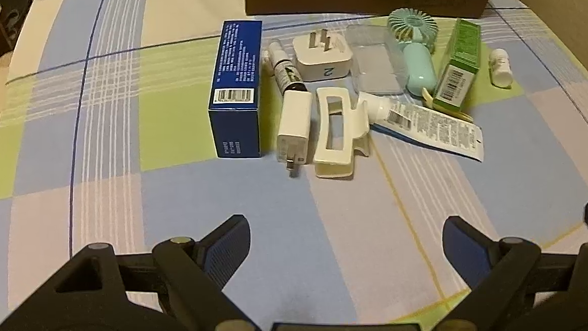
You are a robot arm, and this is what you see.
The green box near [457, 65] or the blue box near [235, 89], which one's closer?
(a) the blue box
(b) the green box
(a) the blue box
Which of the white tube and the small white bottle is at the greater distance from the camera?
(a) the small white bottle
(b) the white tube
(a) the small white bottle
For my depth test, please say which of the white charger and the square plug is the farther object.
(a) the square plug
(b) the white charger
(a) the square plug
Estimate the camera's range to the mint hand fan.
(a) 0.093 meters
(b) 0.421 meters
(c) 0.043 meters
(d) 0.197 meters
(b) 0.421 meters
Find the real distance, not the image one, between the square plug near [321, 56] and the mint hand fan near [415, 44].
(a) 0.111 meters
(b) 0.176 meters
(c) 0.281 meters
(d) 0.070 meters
(a) 0.111 meters
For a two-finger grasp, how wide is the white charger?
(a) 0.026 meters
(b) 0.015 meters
(a) 0.026 meters
